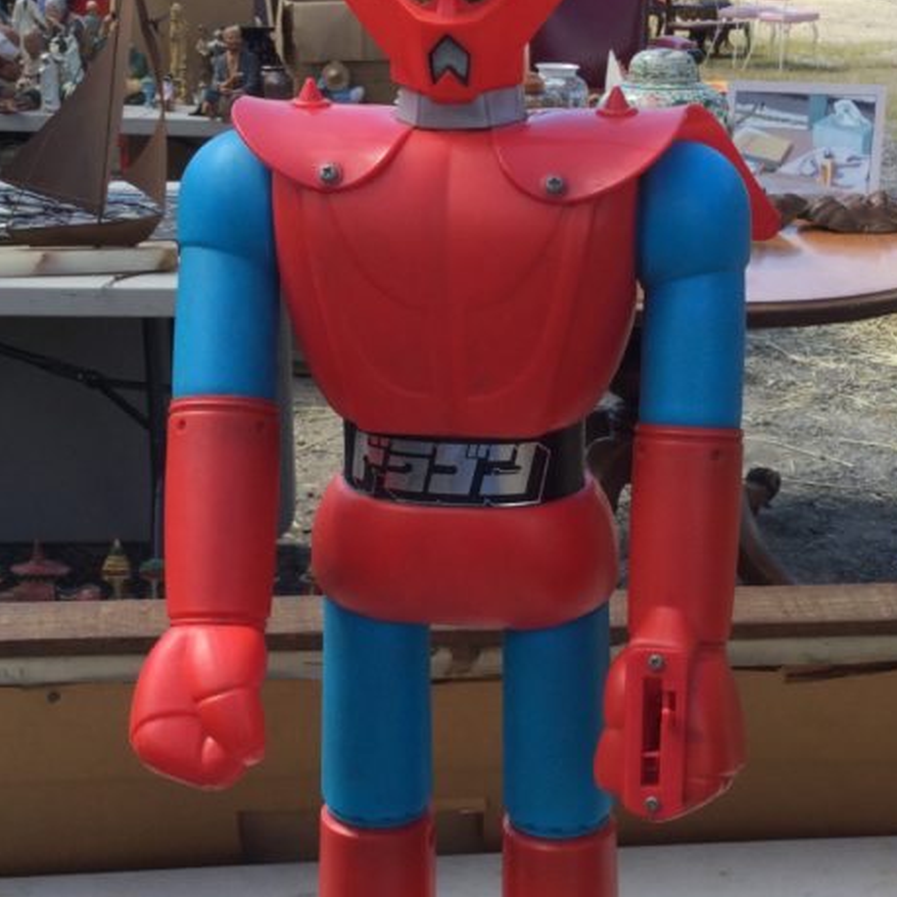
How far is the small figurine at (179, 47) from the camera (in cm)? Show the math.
Endpoints: (176, 2), (181, 104)
Real span ≈ 38.2 cm
Apparent span = sqrt((181 - 176)^2 + (104 - 2)^2) = 102 px
Focal length ≈ 1630 px
Distance = focal length * real span / apparent span = 1630 * 38.2 / 102 = 610.5 cm
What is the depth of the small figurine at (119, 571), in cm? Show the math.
Endpoints: (117, 542), (116, 600)
Real span ≈ 11.3 cm
Apparent span = sqrt((117 - 116)^2 + (600 - 542)^2) = 58 px
Distance = focal length * real span / apparent span = 1630 * 11.3 / 58 = 317.6 cm
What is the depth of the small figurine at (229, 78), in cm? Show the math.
Endpoints: (227, 26), (227, 120)
Real span ≈ 32.9 cm
Apparent span = 120 - 26 = 94 px
Distance = focal length * real span / apparent span = 1630 * 32.9 / 94 = 570.5 cm
